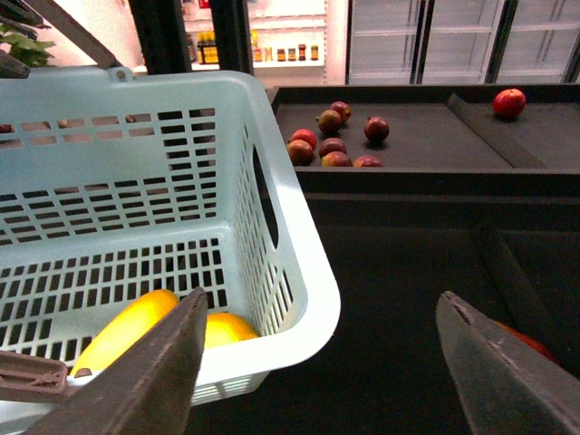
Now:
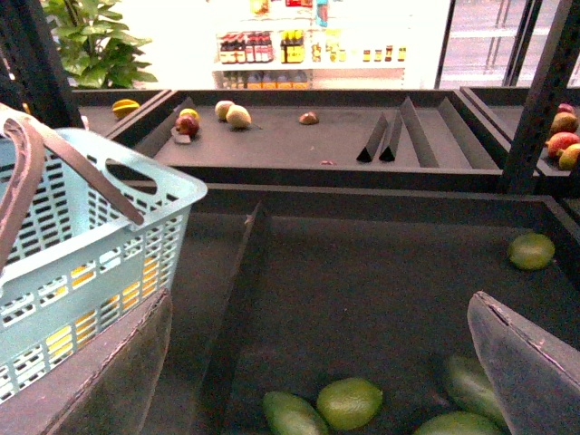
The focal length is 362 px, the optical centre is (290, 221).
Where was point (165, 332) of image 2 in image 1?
on the gripper
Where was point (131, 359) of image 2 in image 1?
on the gripper
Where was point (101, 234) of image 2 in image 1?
moved
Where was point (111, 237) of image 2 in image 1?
moved
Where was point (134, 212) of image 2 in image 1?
moved
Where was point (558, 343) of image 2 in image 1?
on the gripper
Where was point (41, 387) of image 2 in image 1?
on the gripper
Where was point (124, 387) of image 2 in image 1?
on the gripper
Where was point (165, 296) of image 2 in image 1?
on the gripper
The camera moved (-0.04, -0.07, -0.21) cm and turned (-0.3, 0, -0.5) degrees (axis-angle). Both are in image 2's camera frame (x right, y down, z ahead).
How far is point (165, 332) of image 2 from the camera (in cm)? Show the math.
In image 1: it moves with the camera, so can't triangulate
Depth ≈ 9.3 cm
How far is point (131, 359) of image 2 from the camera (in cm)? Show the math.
In image 1: it moves with the camera, so can't triangulate
Depth ≈ 7.7 cm
